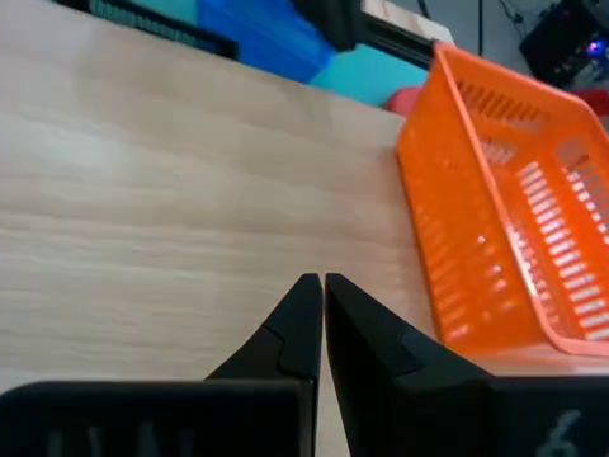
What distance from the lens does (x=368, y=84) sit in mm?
533

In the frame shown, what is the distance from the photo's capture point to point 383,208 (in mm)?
205

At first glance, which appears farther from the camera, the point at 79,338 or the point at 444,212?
the point at 444,212

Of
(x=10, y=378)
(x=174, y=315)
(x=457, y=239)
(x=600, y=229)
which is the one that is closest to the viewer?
(x=10, y=378)

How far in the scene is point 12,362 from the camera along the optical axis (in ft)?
0.363

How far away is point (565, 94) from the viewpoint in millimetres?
232

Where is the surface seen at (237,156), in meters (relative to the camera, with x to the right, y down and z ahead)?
(-0.030, -0.032, 0.183)

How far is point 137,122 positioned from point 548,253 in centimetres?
23.2

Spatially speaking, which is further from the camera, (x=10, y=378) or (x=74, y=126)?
(x=74, y=126)

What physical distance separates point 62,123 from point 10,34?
5.2 centimetres

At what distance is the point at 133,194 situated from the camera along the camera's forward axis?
153mm

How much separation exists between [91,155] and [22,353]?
75 mm

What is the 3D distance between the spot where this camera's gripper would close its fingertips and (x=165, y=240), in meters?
0.071

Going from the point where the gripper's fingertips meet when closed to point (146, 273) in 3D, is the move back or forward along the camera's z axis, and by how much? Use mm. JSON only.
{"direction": "forward", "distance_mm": 30}

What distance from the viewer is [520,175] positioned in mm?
266

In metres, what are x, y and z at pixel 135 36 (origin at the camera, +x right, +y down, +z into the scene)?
(-0.082, -0.093, 0.197)

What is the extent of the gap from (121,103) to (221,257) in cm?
8.1

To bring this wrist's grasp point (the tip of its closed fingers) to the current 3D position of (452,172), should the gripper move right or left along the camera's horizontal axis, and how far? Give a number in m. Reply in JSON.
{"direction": "right", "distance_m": 0.057}

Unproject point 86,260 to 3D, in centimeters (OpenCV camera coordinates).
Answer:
(-7.1, 1.1, 13.3)

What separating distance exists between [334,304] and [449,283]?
106 millimetres

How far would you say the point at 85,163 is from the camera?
0.151 metres

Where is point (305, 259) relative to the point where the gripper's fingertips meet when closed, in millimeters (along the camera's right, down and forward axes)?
(-7, -6, 60)

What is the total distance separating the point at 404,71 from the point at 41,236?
0.554 meters

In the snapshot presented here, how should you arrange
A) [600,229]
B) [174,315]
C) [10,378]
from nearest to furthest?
[10,378]
[174,315]
[600,229]

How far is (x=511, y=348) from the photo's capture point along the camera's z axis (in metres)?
0.144

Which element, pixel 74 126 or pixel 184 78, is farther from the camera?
pixel 184 78

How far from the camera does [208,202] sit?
16.4 centimetres
